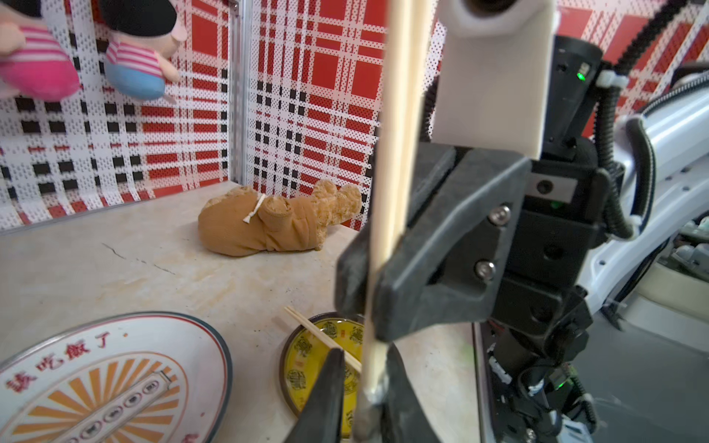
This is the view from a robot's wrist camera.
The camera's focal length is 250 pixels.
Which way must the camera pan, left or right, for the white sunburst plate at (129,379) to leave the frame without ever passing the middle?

Right

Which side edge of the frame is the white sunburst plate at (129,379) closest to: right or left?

Left

